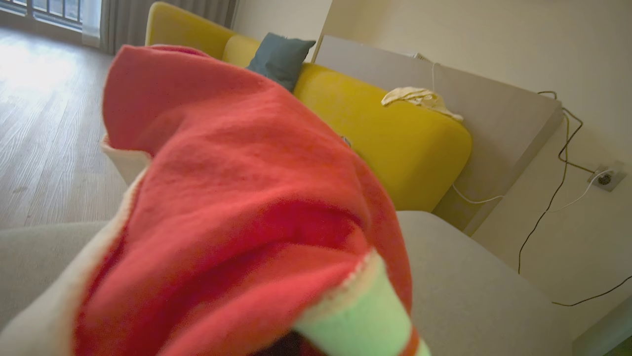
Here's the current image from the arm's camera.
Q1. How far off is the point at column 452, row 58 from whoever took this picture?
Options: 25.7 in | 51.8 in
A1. 51.8 in

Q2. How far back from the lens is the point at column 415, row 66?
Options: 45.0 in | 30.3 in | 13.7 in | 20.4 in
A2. 45.0 in

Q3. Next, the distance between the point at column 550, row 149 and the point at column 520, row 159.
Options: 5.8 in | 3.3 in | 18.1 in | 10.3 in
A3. 10.3 in

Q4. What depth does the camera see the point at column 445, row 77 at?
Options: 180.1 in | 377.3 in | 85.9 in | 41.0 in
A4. 41.0 in

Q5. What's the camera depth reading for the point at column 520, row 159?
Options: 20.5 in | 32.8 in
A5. 32.8 in

